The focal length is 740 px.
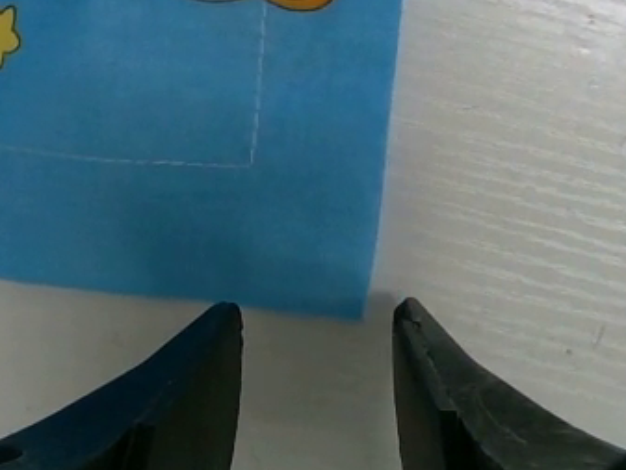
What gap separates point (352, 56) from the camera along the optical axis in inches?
5.65

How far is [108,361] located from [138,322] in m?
0.01

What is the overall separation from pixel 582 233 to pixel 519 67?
0.04 metres

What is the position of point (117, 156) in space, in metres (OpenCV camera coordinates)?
(-0.040, -0.016, 0.154)

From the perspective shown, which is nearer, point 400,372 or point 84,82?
point 400,372

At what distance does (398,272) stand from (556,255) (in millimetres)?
32

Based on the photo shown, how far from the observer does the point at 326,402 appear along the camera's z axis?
159 millimetres

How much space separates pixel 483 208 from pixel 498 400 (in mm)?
62

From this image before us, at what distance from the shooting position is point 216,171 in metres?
0.15

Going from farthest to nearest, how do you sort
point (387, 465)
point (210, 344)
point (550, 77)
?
point (387, 465) > point (550, 77) > point (210, 344)

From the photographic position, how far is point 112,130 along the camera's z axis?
15.3cm

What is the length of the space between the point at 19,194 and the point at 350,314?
75mm

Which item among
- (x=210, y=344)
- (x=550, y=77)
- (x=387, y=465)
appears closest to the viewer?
(x=210, y=344)

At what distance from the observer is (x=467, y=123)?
14.4 cm

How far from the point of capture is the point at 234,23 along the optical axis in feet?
0.48

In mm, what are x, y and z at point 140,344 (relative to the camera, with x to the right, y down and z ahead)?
(-38, 24, 162)

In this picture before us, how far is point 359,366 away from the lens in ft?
0.51

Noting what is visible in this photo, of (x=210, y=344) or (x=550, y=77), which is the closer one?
(x=210, y=344)

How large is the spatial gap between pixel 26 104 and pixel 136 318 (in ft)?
0.17

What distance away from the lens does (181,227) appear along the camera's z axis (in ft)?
0.51

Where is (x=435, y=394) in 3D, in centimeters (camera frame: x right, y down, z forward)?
(1.6, 2.0, 9.4)

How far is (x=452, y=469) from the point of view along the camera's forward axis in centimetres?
7.1

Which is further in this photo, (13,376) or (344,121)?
(13,376)
